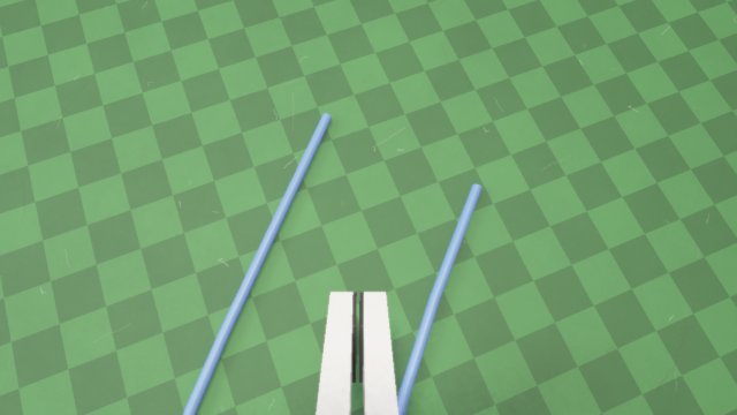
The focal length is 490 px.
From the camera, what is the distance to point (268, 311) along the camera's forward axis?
183 millimetres

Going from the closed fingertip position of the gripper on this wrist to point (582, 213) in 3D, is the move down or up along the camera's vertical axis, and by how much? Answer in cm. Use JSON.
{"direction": "up", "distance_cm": 3.0}

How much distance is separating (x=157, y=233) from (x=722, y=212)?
22.6 cm

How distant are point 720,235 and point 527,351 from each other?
0.306 feet

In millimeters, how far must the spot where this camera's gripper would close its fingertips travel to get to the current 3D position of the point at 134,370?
89

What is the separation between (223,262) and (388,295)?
6.4 centimetres

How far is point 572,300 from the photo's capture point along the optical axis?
187mm

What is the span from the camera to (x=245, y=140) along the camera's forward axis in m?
0.206

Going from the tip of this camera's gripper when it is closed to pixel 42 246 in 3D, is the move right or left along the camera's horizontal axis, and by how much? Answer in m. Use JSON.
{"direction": "left", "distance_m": 0.122}

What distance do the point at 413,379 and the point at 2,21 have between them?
0.236m

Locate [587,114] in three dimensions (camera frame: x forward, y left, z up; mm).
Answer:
(214, -95, 40)

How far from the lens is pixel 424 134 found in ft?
0.686

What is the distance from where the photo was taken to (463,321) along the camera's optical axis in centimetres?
18.3

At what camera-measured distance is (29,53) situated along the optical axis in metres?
0.217

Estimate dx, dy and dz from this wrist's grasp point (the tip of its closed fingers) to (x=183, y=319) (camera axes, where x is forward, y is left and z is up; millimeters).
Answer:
(38, 65, -9)

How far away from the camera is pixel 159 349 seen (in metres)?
0.177

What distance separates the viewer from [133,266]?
0.187m

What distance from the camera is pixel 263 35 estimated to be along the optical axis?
224mm

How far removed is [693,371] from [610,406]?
0.034 meters

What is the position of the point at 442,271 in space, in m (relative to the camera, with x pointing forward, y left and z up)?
(0.186, -0.028, -0.024)

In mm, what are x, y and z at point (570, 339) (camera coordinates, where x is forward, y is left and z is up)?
(182, -74, -49)

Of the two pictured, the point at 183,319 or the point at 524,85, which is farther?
the point at 524,85

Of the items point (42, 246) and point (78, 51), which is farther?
point (78, 51)

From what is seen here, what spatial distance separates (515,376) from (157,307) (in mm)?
133
